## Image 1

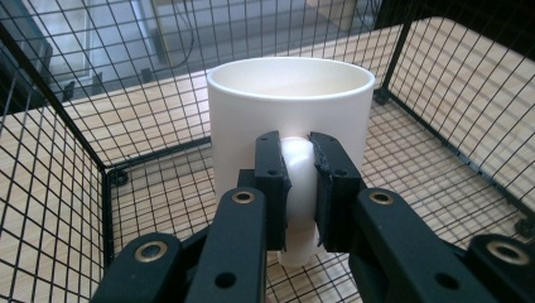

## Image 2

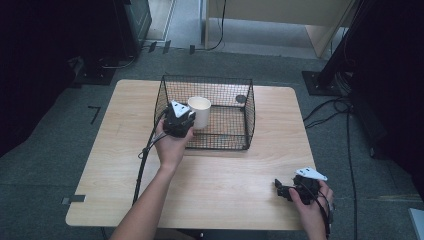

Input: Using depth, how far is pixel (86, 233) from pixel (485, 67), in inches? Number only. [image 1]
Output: 22.9
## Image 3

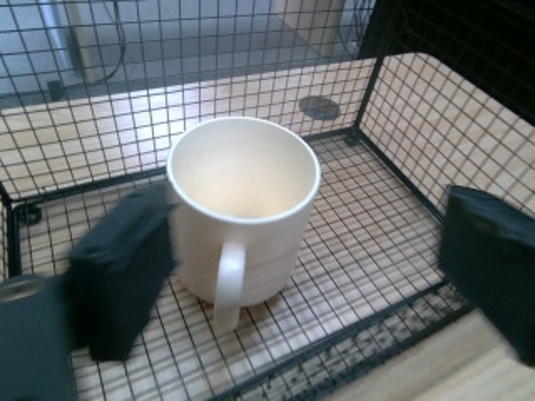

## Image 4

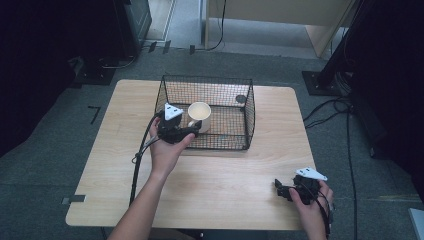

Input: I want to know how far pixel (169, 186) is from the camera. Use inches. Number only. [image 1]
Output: 10.6
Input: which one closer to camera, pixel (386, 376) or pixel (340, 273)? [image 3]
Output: pixel (386, 376)
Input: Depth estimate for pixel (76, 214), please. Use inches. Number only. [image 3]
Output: 11.6
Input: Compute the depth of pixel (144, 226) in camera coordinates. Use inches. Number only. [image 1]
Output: 9.6
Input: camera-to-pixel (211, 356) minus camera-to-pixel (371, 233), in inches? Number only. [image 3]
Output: -2.9
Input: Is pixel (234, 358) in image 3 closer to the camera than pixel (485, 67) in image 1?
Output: yes
